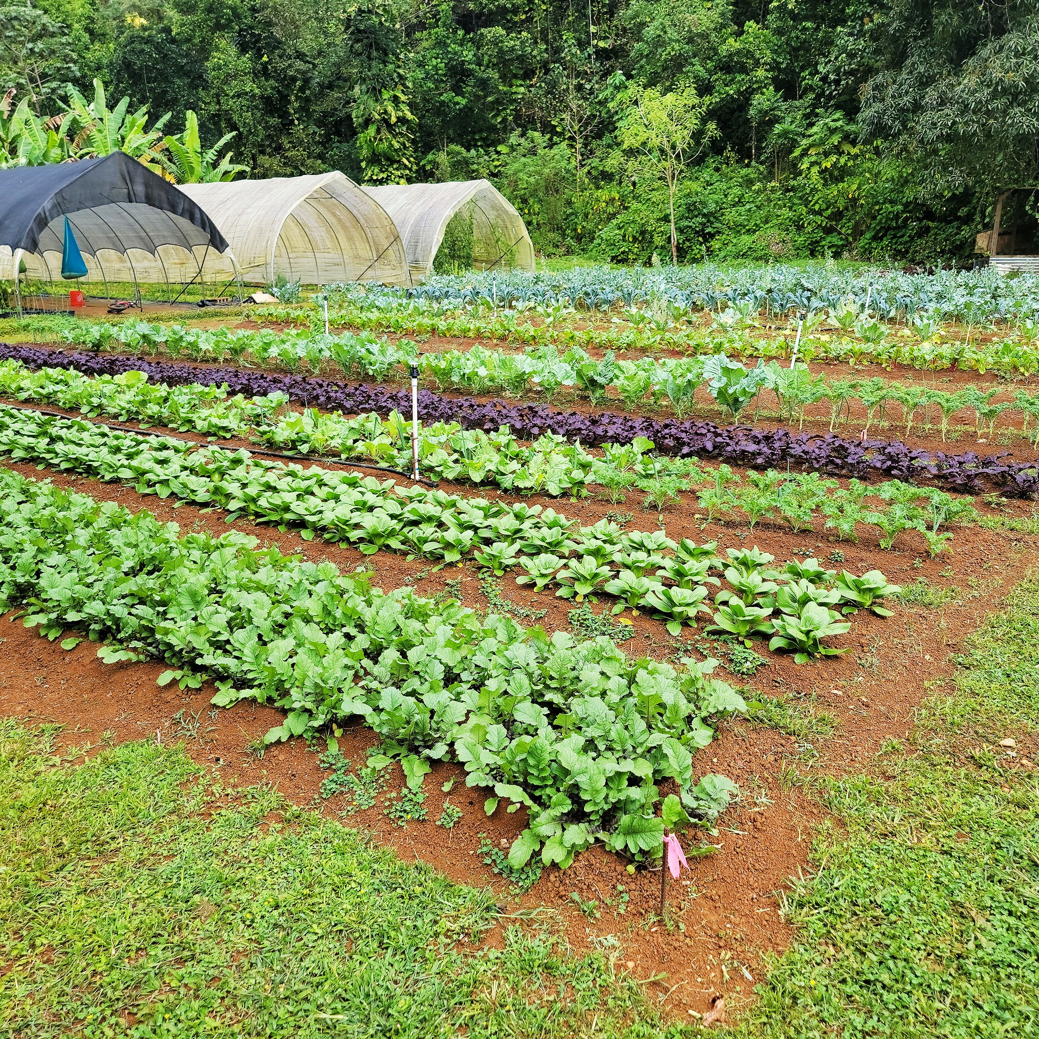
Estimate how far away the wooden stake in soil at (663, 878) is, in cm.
249.0
